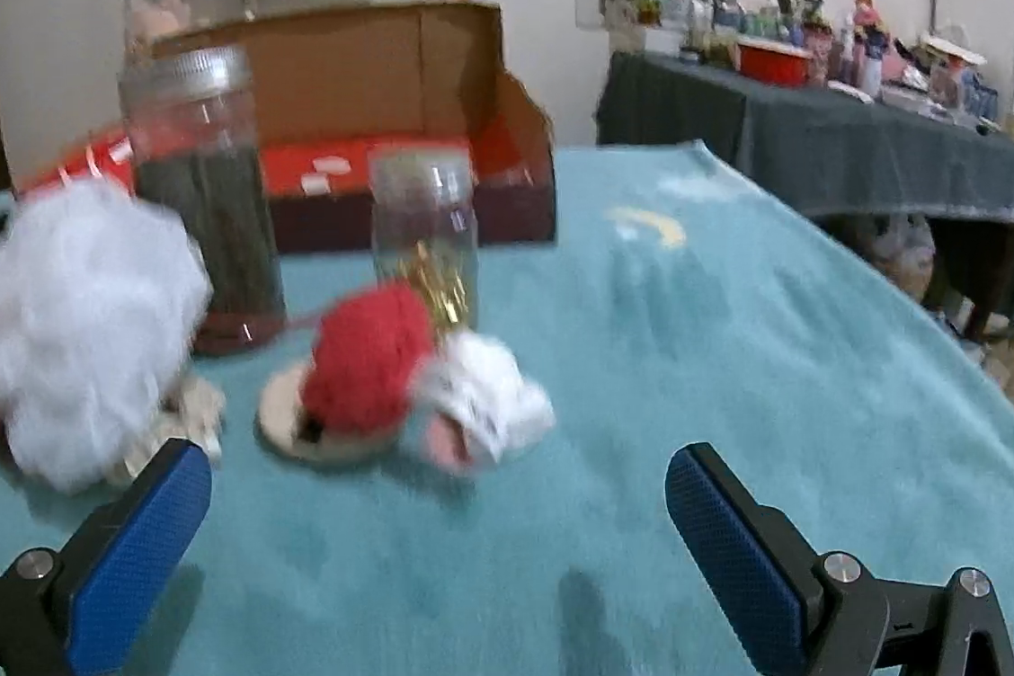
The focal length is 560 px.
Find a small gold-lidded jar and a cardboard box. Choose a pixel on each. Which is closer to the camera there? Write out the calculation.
Small gold-lidded jar: at (427, 232), depth: about 20.9 cm
Cardboard box: at (347, 82), depth: about 50.7 cm
Compare the depths: 20.9 < 50.7
Closer to the camera: small gold-lidded jar
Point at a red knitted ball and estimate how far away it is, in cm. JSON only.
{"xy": [372, 342], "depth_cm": 16.2}
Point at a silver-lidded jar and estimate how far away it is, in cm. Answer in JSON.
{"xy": [187, 106], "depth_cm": 17.9}
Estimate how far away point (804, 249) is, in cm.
30.0
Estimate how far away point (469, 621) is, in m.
0.12
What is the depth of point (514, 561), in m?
0.14
